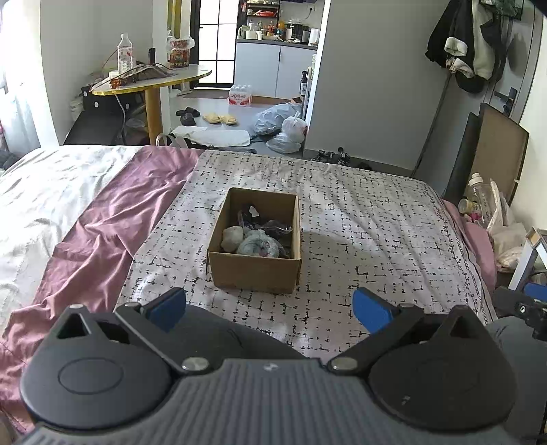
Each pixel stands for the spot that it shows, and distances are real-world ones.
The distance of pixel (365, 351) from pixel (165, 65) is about 138.7cm.
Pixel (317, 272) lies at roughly 52.0cm from the camera.
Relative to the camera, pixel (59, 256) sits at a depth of 46.3cm.
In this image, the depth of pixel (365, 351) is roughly 6.5cm.
